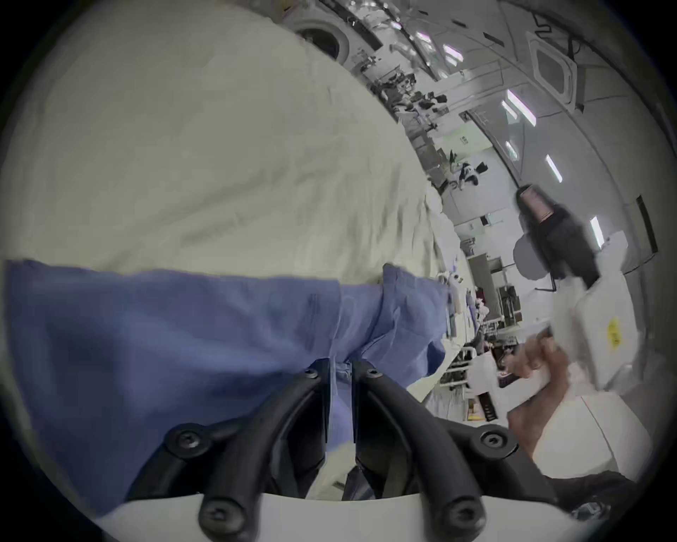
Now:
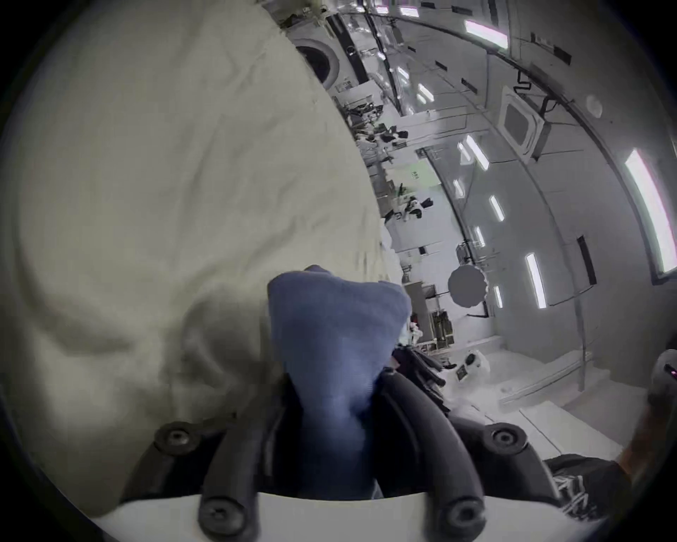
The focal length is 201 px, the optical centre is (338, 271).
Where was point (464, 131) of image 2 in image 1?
[503, 88]
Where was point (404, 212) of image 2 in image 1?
[459, 181]
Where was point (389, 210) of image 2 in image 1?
[443, 180]
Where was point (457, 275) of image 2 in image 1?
[521, 245]
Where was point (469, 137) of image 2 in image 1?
[509, 93]
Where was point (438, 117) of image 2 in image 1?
[473, 76]
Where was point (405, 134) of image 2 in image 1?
[444, 99]
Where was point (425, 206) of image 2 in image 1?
[479, 171]
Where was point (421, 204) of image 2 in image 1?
[475, 170]
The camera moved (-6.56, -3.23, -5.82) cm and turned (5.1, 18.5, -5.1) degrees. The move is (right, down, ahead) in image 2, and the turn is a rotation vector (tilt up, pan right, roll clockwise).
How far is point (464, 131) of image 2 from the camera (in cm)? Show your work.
Same point in image 1: (503, 88)
Lens distortion: too large to triangulate
Depth by eye ≈ 501.7 cm
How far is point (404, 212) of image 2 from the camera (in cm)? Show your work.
Same point in image 1: (459, 181)
Lens distortion: too large to triangulate
Depth by eye ≈ 399.4 cm
